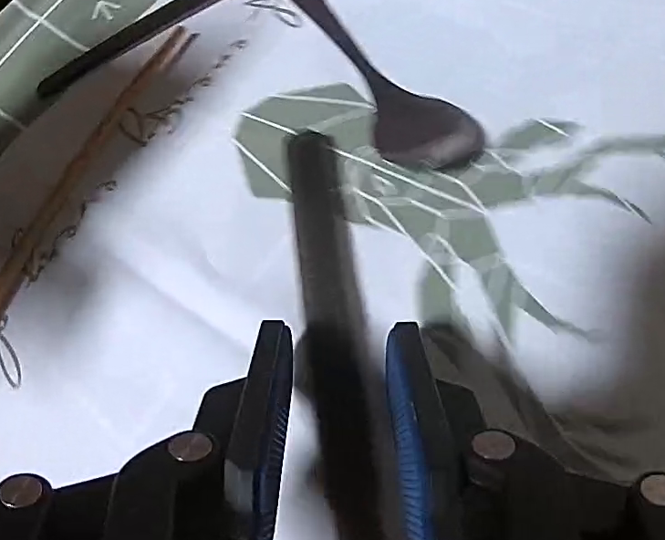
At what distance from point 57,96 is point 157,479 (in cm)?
19.2

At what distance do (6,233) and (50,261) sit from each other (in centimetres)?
2.9

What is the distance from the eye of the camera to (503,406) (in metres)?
0.122

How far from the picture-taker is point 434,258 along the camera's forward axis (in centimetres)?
14.3

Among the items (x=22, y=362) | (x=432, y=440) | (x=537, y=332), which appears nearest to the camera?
(x=432, y=440)

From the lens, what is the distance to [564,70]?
0.160m

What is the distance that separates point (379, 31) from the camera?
0.184 metres

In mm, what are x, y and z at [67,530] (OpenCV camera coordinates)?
(-39, 40, 71)

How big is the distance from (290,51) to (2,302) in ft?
0.441

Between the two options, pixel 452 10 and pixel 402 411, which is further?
pixel 452 10

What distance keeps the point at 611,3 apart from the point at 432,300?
0.431 feet

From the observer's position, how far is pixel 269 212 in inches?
6.27

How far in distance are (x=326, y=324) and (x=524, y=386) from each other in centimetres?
5.1

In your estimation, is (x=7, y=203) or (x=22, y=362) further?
(x=7, y=203)

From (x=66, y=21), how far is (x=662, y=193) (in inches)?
10.10

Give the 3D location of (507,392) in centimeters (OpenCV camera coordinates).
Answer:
(4.0, 2.9, 12.3)

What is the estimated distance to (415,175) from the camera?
0.508 feet

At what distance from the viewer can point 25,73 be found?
21.8 cm

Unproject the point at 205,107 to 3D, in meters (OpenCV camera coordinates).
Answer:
(-0.044, -0.056, 0.185)

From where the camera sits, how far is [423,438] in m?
0.084

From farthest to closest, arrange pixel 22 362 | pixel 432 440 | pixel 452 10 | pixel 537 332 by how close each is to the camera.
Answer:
pixel 452 10, pixel 22 362, pixel 537 332, pixel 432 440

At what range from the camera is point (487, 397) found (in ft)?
0.407

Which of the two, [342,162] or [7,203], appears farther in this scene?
[7,203]
